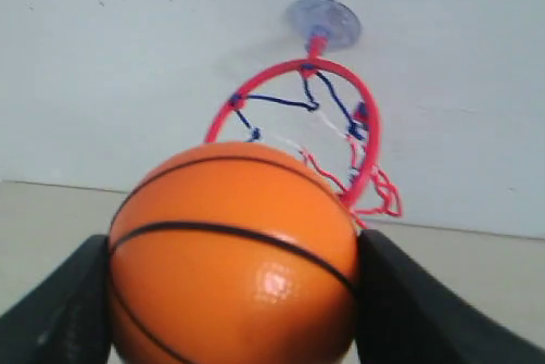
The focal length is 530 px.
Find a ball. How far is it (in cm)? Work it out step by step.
Position in the image: (232, 242)
Opposite edges: (111, 277), (356, 277)
Size in pixels = 356 - 111 = 245 px
True size: about 4.8 cm
Distance = focal length * true size / size in pixels = 530 * 4.8 / 245 = 10.4 cm
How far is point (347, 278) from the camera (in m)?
0.11
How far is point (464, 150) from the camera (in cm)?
34.1
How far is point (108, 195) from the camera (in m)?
0.74
